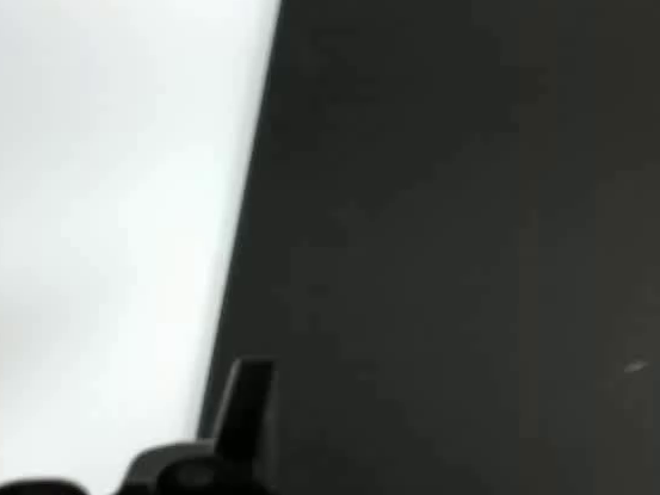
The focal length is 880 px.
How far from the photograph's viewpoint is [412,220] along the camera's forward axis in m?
0.554

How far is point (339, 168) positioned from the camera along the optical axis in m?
0.523

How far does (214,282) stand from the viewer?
1.777 ft

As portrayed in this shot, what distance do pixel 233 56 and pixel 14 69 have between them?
110 mm

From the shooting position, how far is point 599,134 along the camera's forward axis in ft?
1.818

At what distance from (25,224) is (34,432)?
15.4 centimetres

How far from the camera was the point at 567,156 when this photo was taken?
55.6cm

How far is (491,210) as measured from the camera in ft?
1.850

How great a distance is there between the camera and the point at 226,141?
1.629ft

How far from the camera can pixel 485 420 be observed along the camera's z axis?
665 mm

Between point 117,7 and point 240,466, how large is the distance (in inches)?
14.56

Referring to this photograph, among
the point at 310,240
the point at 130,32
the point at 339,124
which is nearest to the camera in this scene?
the point at 130,32

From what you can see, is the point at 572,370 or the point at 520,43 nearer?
the point at 520,43

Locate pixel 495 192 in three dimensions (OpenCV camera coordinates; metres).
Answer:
(0.106, -0.035, 0.558)

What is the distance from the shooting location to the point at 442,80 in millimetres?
510

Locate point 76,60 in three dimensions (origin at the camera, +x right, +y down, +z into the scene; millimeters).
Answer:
(-128, -95, 454)

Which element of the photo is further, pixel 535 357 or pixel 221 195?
pixel 535 357

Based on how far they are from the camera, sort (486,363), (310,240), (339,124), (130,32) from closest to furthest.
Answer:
(130,32) → (339,124) → (310,240) → (486,363)

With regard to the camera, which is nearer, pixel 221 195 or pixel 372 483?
pixel 221 195

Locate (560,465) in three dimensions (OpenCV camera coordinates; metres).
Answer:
(0.192, 0.182, 0.714)

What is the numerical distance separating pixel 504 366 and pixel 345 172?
212 mm

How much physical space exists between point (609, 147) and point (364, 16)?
0.190 meters

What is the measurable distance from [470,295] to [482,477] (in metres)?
0.187
